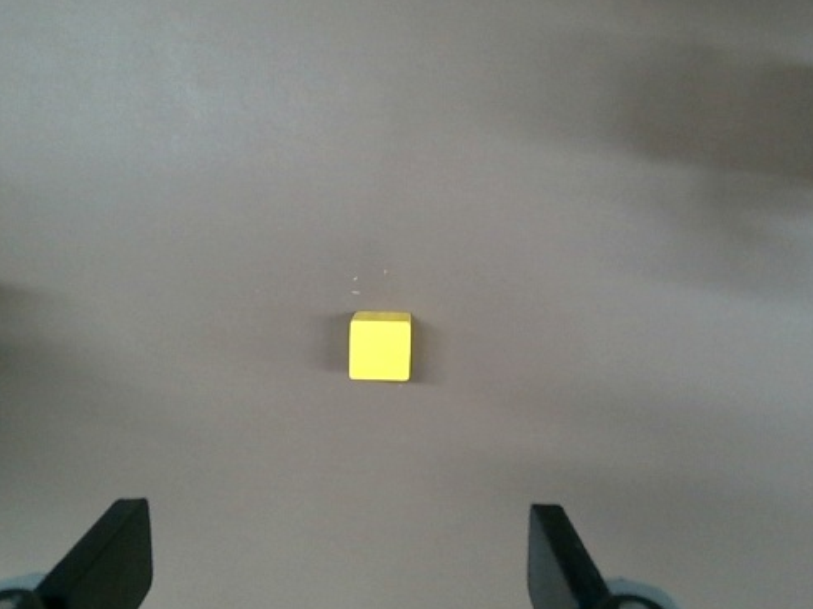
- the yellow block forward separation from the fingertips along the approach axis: 36 cm
